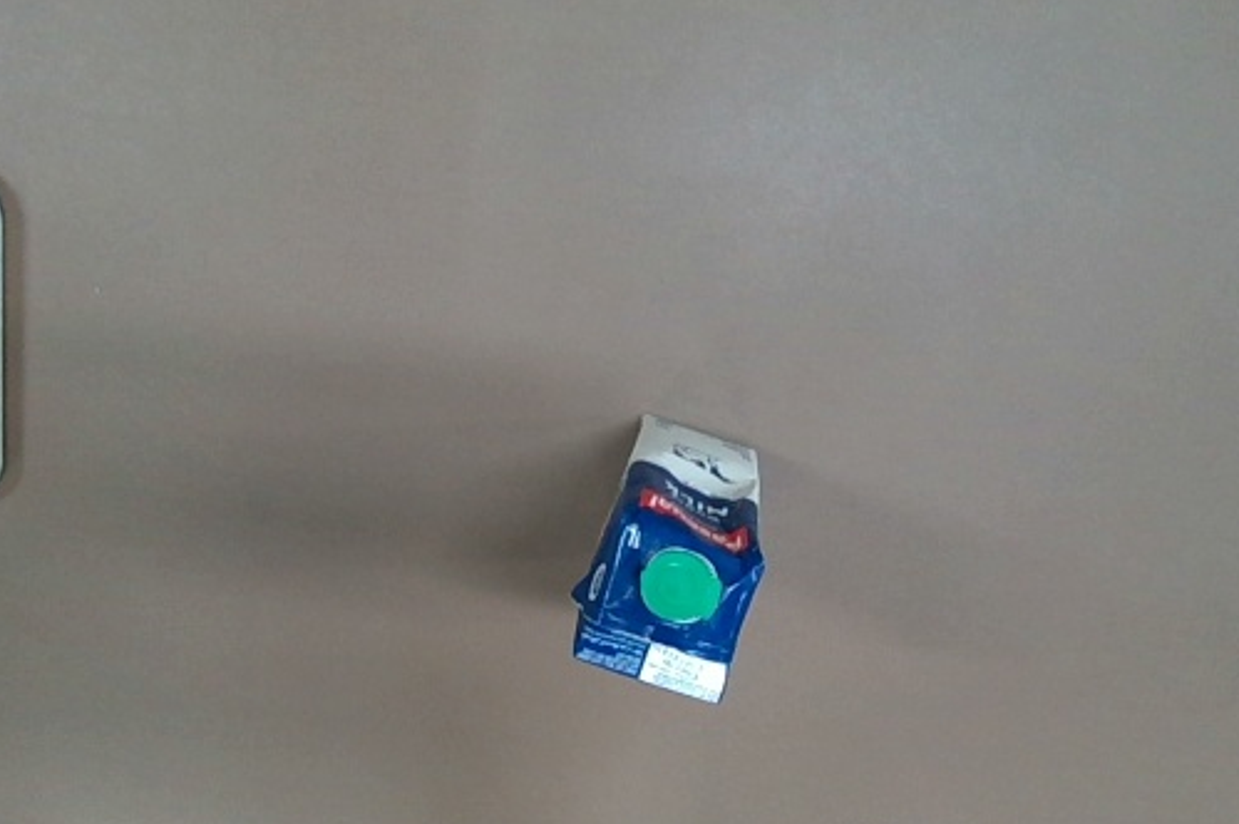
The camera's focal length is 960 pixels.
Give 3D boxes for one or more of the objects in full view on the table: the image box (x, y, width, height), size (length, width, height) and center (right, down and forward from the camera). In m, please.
- blue milk carton: [574, 414, 191, 288], [0.087, 0.074, 0.209], [0.028, 0.062, 0.512] m

